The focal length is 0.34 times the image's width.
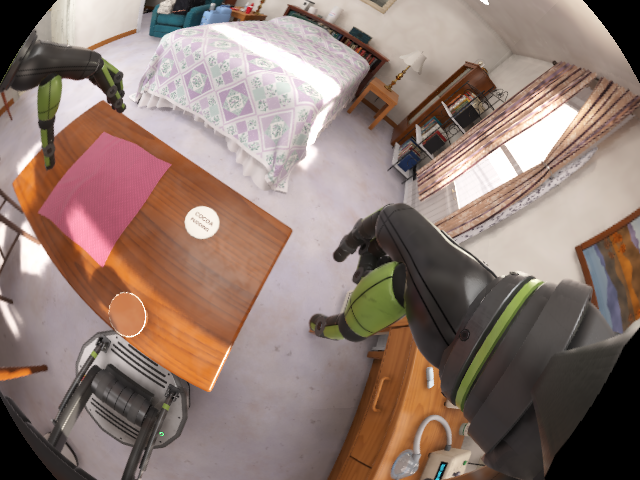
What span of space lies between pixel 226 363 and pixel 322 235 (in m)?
0.994

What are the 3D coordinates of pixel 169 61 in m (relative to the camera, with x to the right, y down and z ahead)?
(-1.073, -1.273, 0.873)

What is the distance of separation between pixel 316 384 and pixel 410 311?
4.079 ft

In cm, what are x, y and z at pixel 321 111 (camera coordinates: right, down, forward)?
(1.0, -87.3, 127.9)

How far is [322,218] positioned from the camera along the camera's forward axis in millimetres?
1518

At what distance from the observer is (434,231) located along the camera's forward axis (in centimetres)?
9.7

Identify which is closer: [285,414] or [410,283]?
[410,283]

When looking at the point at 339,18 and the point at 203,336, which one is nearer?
the point at 203,336

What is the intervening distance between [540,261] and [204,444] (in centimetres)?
185.9

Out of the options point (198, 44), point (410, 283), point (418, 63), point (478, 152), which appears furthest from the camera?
point (418, 63)

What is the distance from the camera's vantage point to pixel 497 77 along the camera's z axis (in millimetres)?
1468

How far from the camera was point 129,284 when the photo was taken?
0.861ft

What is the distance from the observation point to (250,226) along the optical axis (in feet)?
1.397

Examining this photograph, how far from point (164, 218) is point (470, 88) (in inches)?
116.02

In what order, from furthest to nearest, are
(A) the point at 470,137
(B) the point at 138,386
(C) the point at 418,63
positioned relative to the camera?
1. (C) the point at 418,63
2. (A) the point at 470,137
3. (B) the point at 138,386

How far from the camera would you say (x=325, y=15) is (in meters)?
1.862

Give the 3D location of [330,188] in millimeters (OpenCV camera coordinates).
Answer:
(84, -412, 1680)

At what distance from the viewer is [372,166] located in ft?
7.035

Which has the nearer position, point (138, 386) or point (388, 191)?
point (138, 386)

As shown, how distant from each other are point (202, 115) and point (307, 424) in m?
2.075

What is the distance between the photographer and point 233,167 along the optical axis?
1.310 metres

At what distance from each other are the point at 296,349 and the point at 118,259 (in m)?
1.014

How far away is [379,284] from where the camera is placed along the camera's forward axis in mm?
96
